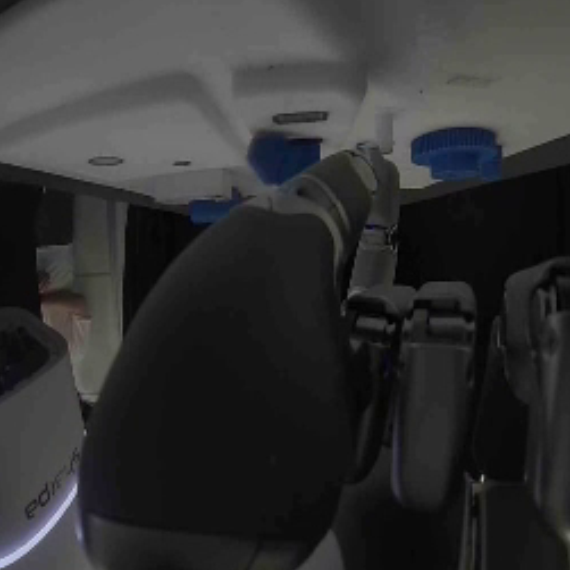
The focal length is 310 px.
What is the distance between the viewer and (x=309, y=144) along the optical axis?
159 mm

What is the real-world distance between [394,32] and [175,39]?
0.230 feet

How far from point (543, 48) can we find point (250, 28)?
0.342 ft

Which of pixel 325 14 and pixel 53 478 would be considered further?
pixel 53 478

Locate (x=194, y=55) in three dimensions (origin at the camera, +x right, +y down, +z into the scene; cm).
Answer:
(-3.2, -6.2, 9.1)

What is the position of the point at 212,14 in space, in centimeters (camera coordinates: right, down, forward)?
(-2.2, -6.1, 7.2)

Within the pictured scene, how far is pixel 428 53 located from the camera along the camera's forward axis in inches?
3.54

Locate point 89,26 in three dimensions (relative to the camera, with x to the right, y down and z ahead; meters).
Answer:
(-0.058, -0.058, 0.066)

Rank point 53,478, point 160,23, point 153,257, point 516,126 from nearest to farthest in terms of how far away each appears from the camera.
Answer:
point 160,23, point 516,126, point 53,478, point 153,257

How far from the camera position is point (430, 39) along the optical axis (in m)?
0.082

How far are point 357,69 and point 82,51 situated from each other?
9.7 cm

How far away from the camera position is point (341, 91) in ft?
0.339

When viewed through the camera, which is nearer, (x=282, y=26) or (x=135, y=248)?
(x=282, y=26)

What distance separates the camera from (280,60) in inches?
3.87

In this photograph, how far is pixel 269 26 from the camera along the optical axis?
0.261ft

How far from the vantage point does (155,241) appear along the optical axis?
1.470m

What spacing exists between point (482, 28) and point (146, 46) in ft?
0.359

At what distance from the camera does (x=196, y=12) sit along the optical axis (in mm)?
70

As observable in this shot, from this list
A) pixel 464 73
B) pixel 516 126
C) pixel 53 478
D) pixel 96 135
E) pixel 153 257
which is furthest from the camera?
pixel 153 257

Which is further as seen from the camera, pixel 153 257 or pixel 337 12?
pixel 153 257

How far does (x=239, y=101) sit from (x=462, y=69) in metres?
0.090

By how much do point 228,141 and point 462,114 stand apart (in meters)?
0.133

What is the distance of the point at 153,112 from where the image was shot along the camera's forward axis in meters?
0.108
